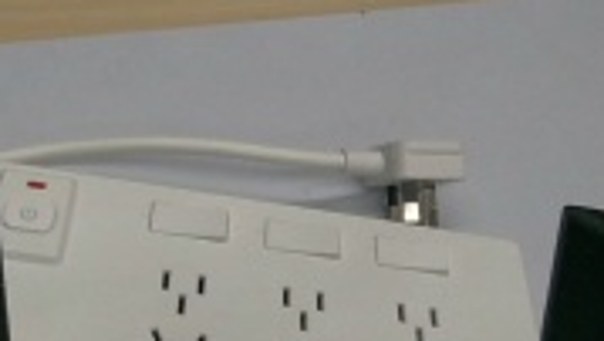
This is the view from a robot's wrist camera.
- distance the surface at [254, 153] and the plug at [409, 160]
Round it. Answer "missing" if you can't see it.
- 6 cm
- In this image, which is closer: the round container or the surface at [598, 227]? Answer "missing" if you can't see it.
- missing
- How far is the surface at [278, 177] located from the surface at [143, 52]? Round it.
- 9 cm
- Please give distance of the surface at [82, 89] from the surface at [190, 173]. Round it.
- 7 cm
